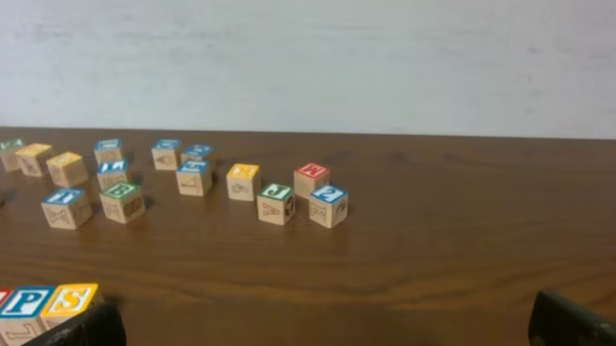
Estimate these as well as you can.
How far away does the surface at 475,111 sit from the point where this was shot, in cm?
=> Approximately 60.3 centimetres.
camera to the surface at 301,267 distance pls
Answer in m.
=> Approximately 0.357 metres.
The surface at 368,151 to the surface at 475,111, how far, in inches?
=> Approximately 7.2 inches.
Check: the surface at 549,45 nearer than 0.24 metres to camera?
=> No.
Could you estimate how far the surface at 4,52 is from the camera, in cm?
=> Approximately 60.2 centimetres.
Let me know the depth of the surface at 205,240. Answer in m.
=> Approximately 0.393 metres.
